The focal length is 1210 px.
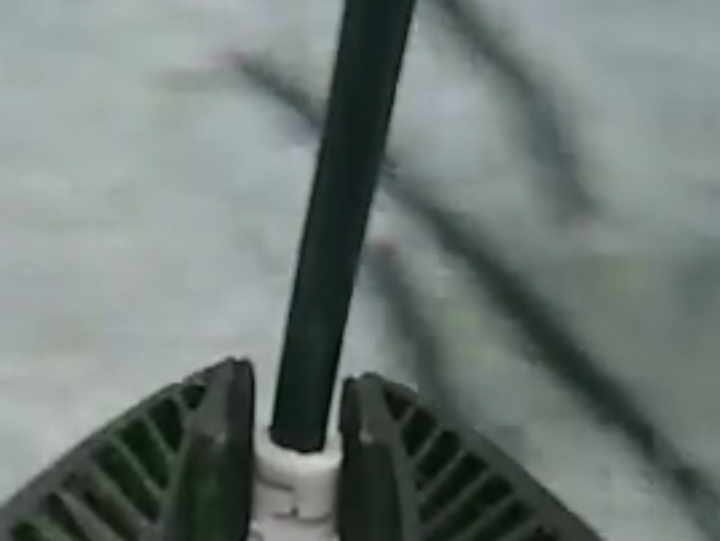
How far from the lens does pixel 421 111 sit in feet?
0.62

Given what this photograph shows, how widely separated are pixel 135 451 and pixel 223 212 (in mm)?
83

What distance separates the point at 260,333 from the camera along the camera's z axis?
19.2cm

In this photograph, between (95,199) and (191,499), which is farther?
(95,199)

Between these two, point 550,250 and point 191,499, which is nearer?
point 191,499

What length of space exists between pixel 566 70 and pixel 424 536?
10.1 cm

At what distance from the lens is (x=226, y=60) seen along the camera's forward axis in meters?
0.20

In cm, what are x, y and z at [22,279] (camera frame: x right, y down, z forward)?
(-5.8, 0.2, 20.7)

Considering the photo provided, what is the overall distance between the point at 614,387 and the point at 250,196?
6.4 centimetres

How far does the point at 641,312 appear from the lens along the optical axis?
0.18 meters

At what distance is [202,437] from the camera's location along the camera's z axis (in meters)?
0.12

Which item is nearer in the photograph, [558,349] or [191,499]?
[191,499]

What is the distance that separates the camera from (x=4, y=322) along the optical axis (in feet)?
0.68

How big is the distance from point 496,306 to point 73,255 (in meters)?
0.07

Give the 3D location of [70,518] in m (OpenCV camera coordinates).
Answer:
(-0.025, 0.021, 0.105)

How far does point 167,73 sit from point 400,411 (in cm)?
9.4

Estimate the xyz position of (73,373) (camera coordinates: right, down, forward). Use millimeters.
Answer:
(-48, 17, 205)

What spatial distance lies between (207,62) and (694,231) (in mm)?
81

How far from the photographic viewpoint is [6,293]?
0.682 feet

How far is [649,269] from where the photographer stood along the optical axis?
184mm

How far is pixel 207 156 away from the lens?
0.20 metres
